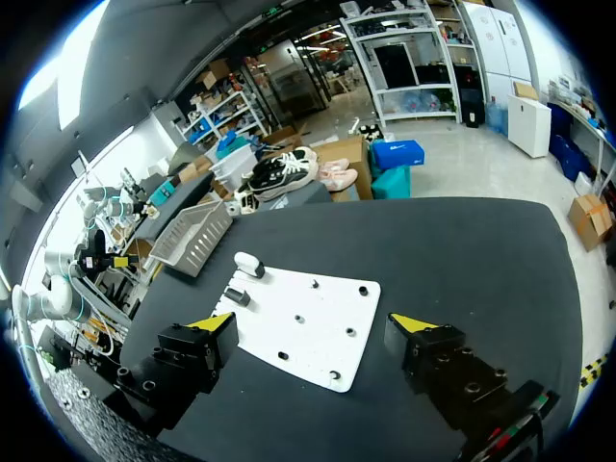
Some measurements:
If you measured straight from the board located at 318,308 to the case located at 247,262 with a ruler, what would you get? 0.147 metres
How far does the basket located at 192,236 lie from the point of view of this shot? 0.477 metres
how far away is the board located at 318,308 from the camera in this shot 0.286 metres
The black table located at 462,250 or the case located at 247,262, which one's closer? the black table
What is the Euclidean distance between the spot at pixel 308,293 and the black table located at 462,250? 0.253 metres
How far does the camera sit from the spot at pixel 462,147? 1.548 metres
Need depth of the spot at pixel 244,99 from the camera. 2.701 metres
